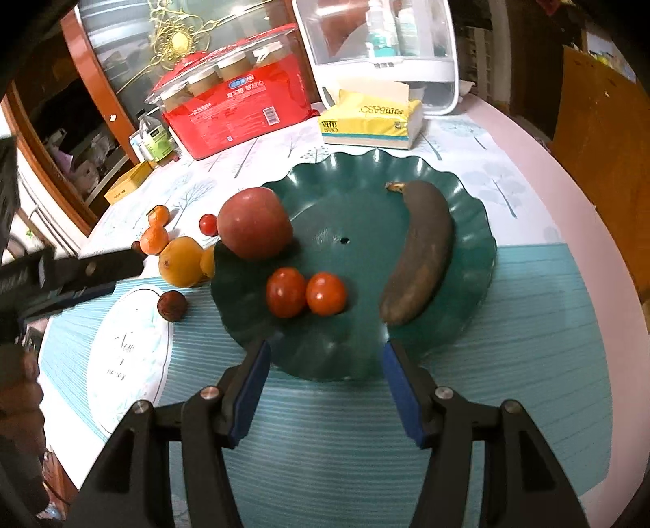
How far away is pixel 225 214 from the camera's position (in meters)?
0.18

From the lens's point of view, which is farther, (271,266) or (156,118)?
(156,118)

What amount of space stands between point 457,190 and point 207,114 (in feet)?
1.50

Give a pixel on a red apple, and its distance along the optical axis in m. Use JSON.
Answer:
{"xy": [254, 223], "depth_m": 0.175}

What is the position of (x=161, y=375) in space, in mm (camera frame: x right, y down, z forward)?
(-158, 92, 187)

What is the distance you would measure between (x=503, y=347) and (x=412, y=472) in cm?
10.3

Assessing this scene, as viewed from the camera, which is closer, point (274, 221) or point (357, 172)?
point (274, 221)

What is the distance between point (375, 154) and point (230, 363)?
253mm

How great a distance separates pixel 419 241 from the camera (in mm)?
161

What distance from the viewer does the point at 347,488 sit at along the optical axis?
113 mm

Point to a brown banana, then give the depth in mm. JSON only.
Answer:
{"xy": [420, 252], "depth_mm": 155}

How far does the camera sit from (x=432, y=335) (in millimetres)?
136

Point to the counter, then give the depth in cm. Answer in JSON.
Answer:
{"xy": [528, 365], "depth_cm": 12.2}

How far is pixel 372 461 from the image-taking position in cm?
12.0

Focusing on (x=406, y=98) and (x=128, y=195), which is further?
(x=128, y=195)

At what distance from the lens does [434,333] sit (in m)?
0.14

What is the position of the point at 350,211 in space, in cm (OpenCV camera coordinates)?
(2.4, -6.6, 23.4)

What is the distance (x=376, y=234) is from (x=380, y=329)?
0.09 metres

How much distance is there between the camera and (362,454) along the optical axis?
0.408ft

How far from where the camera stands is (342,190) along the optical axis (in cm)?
25.5
